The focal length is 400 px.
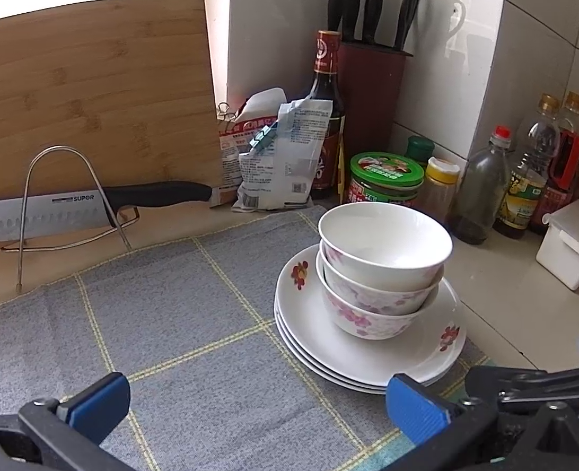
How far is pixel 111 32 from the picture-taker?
14.56 inches

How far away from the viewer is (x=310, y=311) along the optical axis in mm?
368

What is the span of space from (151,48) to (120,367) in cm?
34.7

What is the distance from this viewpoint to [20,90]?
0.328m

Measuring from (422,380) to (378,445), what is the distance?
0.063 meters

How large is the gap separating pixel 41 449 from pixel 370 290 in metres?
0.249

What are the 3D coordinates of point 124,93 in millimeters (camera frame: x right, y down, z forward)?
(-179, -165, 397)

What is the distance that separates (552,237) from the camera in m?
0.498

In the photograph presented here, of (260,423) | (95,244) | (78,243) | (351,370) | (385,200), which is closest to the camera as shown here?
(260,423)

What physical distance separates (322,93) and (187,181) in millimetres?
215

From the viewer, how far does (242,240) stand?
19.14 inches

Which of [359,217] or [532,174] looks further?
[532,174]

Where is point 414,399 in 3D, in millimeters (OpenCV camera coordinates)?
(43, 53, 120)

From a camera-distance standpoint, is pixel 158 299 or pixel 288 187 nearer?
pixel 158 299

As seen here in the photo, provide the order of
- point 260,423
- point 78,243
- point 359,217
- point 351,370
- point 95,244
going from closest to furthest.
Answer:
point 260,423, point 351,370, point 359,217, point 78,243, point 95,244

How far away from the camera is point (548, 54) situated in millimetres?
492

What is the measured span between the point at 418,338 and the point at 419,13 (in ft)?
1.566

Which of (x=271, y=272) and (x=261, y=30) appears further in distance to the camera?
(x=261, y=30)

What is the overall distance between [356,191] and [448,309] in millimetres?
222

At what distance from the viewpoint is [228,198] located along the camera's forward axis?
54.7cm

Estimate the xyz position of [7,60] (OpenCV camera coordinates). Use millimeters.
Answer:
(-288, -198, 310)

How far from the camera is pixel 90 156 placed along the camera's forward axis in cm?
39.0

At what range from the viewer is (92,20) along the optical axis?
353mm
